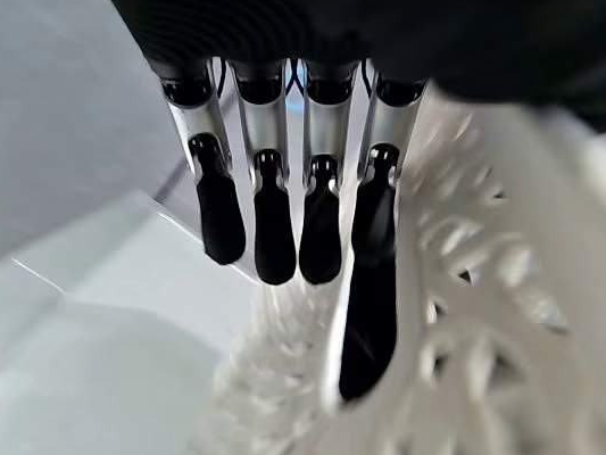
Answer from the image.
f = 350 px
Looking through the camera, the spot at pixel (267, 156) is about 12.9 cm away.
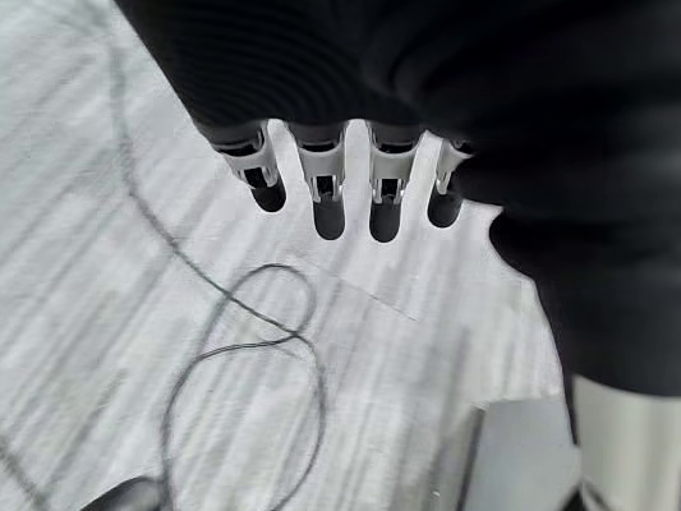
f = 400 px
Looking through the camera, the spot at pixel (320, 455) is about 57.9 cm away.
